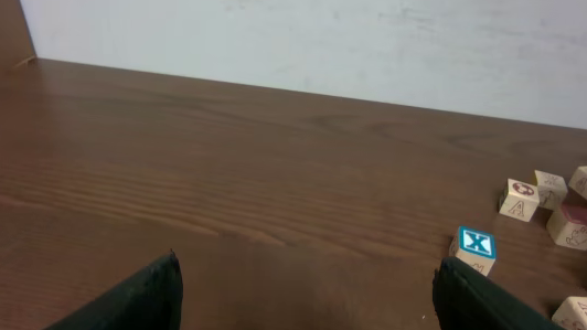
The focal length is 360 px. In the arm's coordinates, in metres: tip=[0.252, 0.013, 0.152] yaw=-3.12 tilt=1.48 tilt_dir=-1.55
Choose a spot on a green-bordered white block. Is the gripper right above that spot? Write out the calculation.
Green-bordered white block: at (585, 316)
Going straight down, the gripper lands: below the image
Error right in the image ≈ 0.210 m
Error up in the image ≈ 0.089 m
Image right, in the arm's axes = (cos(yaw), sin(yaw)) = (cos(-3.12), sin(-3.12)) = (-1.000, -0.022)
Image up, in the arm's axes = (-sin(yaw), cos(yaw)) = (0.022, -1.000)
Move = error right × image right + error up × image up = 0.210 × (-1.000, -0.022) + 0.089 × (0.022, -1.000) = (-0.208, -0.094) m
Target = tip + move = (0.252, 0.013) + (-0.208, -0.094) = (0.044, -0.081) m
Length of the move = √((-0.208)² + (-0.094)²) = 0.228 m
Lined up (within 0.02 m)? 0.228 ≥ 0.02, so no
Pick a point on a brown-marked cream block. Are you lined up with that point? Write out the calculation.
Brown-marked cream block: at (519, 202)
Going straight down, the gripper lands: below the image
Error right in the image ≈ 0.233 m
Error up in the image ≈ 0.225 m
Image right, in the arm's axes = (cos(yaw), sin(yaw)) = (cos(-3.12), sin(-3.12)) = (-1.000, -0.022)
Image up, in the arm's axes = (-sin(yaw), cos(yaw)) = (0.022, -1.000)
Move = error right × image right + error up × image up = 0.233 × (-1.000, -0.022) + 0.225 × (0.022, -1.000) = (-0.228, -0.230) m
Target = tip + move = (0.252, 0.013) + (-0.228, -0.230) = (0.024, -0.217) m
Length of the move = √((-0.228)² + (-0.230)²) = 0.324 m
Lined up (within 0.02 m)? 0.324 ≥ 0.02, so no
